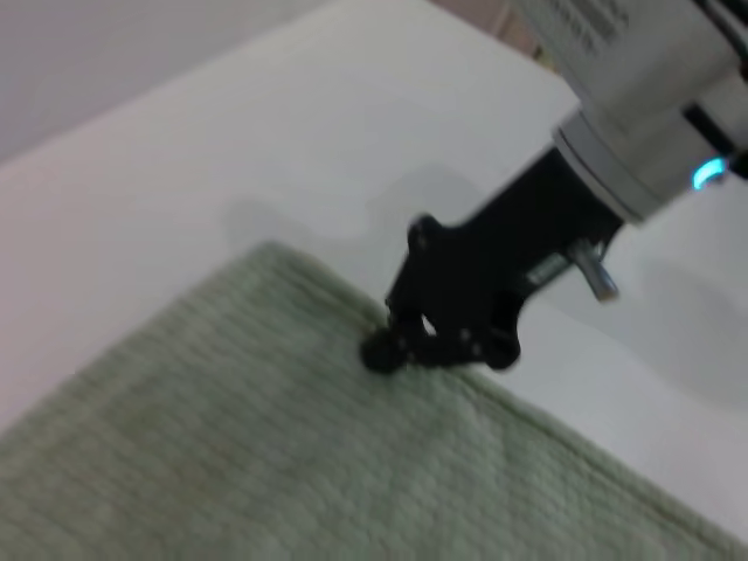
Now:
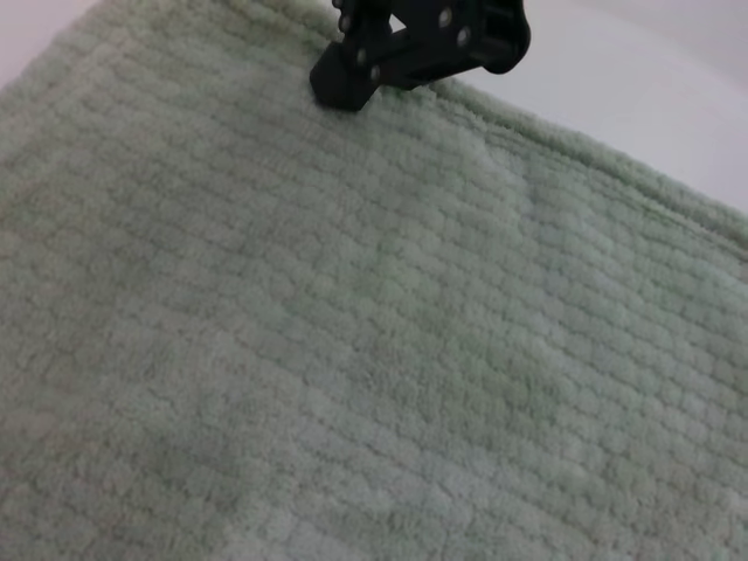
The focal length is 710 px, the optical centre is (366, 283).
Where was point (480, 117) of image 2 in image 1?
[473, 388]
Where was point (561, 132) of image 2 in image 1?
[531, 408]
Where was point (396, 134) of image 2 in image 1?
[410, 395]
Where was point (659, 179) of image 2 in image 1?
[602, 455]
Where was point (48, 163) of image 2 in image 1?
[162, 390]
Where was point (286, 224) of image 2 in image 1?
[325, 456]
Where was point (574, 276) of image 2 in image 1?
[535, 524]
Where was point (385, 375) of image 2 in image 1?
out of view
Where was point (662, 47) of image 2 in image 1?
[610, 350]
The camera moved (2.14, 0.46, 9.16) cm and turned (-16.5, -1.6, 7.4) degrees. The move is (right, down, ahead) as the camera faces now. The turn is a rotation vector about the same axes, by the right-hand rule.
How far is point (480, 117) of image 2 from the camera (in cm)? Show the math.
Match in image 1: (473, 388)
Lens distortion: small
Without the rotation = (473, 388) rotated by (16.5, 1.6, -7.4) degrees = (493, 167)
Shift in y = 167 - 117 = 50 px
Pixels from centre = 167 - 283 = -116 px
Depth = (focal length · move down - pixels from centre · move ahead) / shift = (710 · 0.46 - (-116) · 9.16) / 50 = (326.6 - (-1062.56)) / 50 = 1389.16 / 50 = 27.8 cm
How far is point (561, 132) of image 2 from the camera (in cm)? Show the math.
Match in image 1: (531, 408)
Lens distortion: small
Without the rotation = (531, 408) rotated by (16.5, 1.6, -7.4) degrees = (553, 179)
Shift in y = 179 - 132 = 47 px
Pixels from centre = 179 - 283 = -104 px
Depth = (focal length · move down - pixels from centre · move ahead) / shift = (710 · 0.46 - (-104) · 9.16) / 47 = (326.6 - (-952.64)) / 47 = 1279.24 / 47 = 27.2 cm
